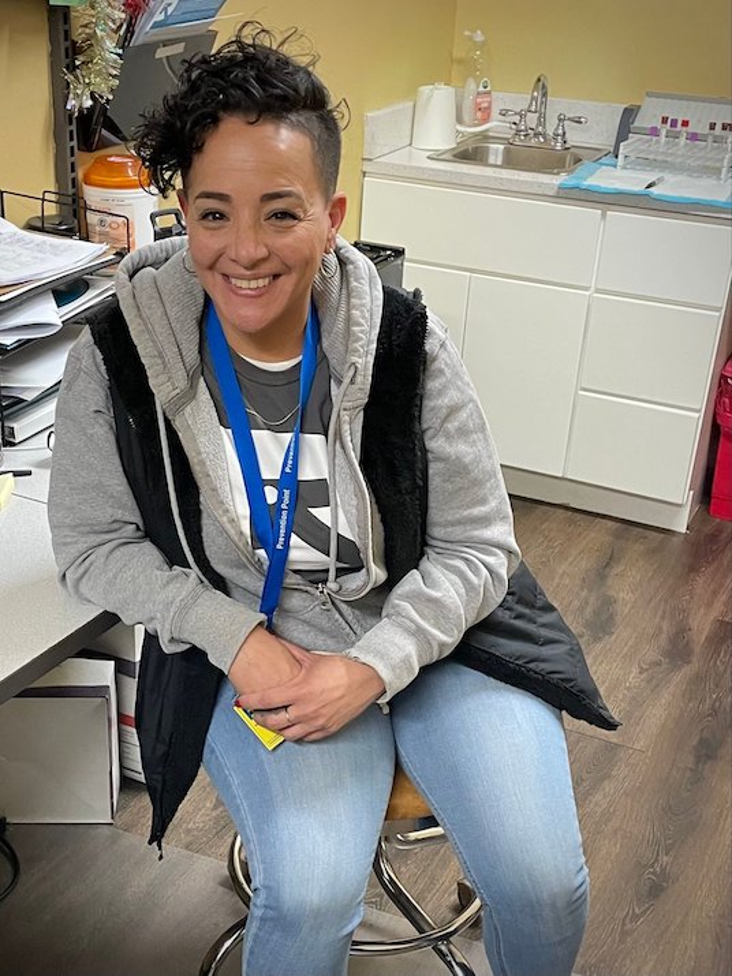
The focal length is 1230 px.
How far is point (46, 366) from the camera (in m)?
2.014
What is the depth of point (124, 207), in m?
2.311
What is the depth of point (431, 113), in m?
3.521
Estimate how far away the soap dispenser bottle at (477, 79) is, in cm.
372.5
